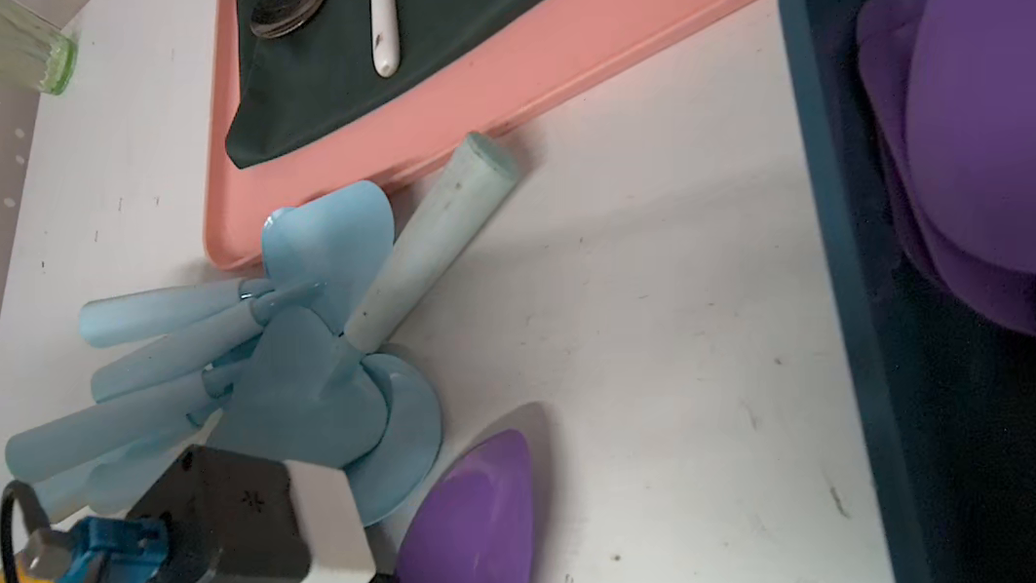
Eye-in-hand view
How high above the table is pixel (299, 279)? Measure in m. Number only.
0.020
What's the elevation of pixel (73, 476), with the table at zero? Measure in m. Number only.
0.064
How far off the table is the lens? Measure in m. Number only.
0.209
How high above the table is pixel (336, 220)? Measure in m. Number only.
0.025
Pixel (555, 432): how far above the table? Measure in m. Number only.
0.000
